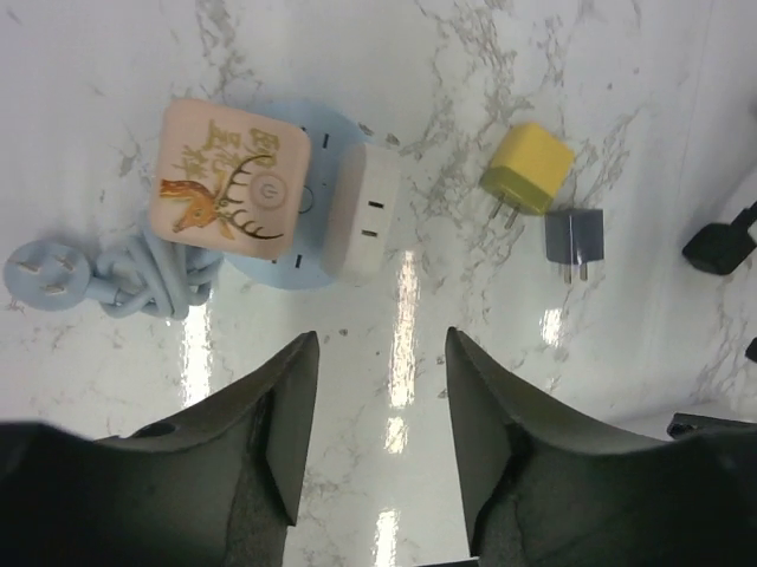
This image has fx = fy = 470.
the plug @ <574, 229> horizontal side vs hand = right
Euclidean distance to the golden deer from fingertips (mm) = 91
forward gap from the jaw tips along the gripper's pointing direction to the plug @ <574, 229> (mm) = 132
the round blue socket @ <332, 132> L-R distance from jaws (mm) = left by 26
the round blue socket @ <332, 132> distance along gripper axis (mm) = 139
